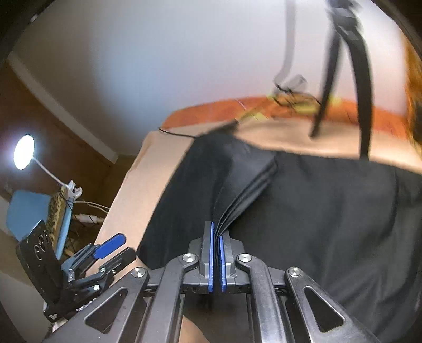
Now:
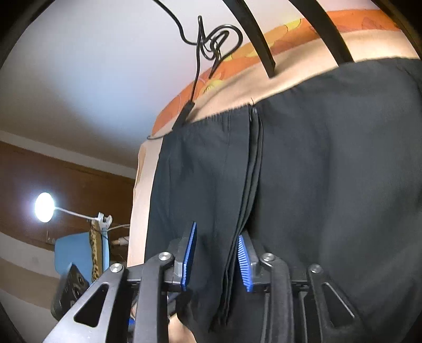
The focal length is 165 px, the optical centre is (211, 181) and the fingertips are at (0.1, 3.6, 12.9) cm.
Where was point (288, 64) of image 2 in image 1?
[326, 134]
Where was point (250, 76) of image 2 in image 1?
[296, 128]
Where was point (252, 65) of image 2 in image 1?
[299, 119]
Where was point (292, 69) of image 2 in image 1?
[329, 140]
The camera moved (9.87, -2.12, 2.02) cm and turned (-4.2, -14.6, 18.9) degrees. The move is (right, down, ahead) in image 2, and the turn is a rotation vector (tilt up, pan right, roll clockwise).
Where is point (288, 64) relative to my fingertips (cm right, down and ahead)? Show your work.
Same point in image 1: (326, 134)
Lens distortion: too large to triangulate
Depth by eye ≈ 11.5 cm
Right of the camera ≈ 7.5 cm
Down from the camera ≈ -11.4 cm
Offset = (right, down, depth) - fingertips = (7.5, -11.4, 11.5) - (0.1, 3.6, 12.9) = (7.4, -15.0, -1.4) cm
If I closed now, would that point be between the fingertips? no
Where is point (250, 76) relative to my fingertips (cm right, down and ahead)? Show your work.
Same point in image 1: (296, 128)
Lens distortion: too large to triangulate
Depth by eye ≈ 15.6 cm
Right of the camera ≈ 4.5 cm
Down from the camera ≈ -12.1 cm
Offset = (right, down, depth) - fingertips = (4.5, -12.1, 15.6) - (0.1, 3.6, 12.9) = (4.4, -15.7, 2.7) cm
If I closed now, would that point be between the fingertips? no
